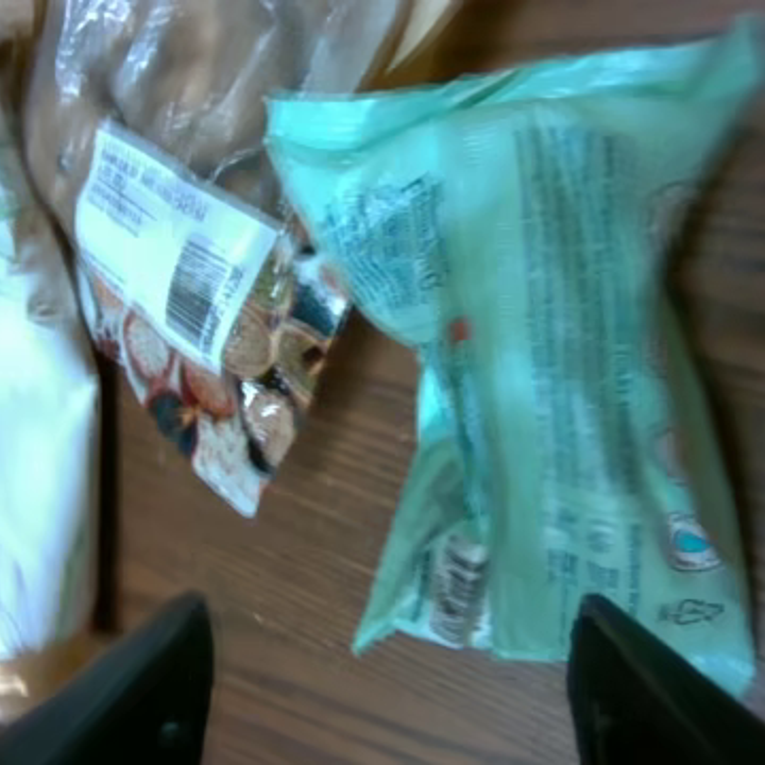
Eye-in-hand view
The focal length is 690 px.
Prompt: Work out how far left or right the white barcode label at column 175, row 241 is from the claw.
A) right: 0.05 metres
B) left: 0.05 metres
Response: B) left: 0.05 metres

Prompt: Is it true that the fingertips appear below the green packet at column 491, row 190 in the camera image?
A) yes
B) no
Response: A) yes

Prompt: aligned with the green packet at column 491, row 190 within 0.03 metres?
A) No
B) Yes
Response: A) No

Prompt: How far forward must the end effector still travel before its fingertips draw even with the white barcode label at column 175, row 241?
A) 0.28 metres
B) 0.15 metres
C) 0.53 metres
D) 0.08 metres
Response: D) 0.08 metres

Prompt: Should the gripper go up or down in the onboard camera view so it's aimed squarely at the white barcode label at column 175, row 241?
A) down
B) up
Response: B) up

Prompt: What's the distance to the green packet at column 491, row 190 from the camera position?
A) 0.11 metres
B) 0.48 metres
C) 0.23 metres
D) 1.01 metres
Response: A) 0.11 metres

